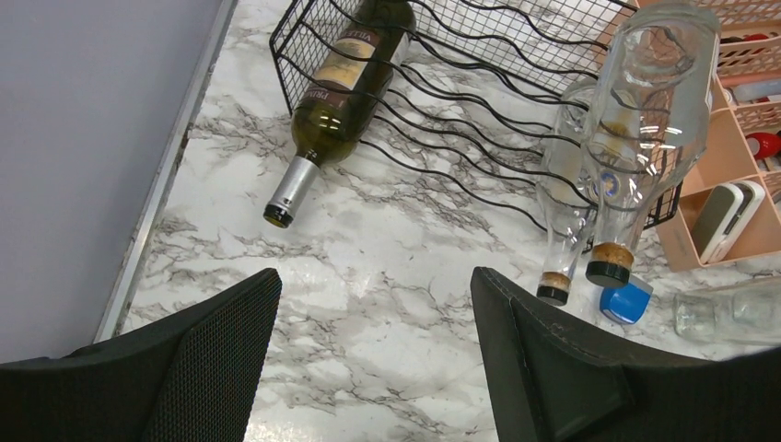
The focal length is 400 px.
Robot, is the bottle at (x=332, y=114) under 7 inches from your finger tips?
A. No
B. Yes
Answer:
A. No
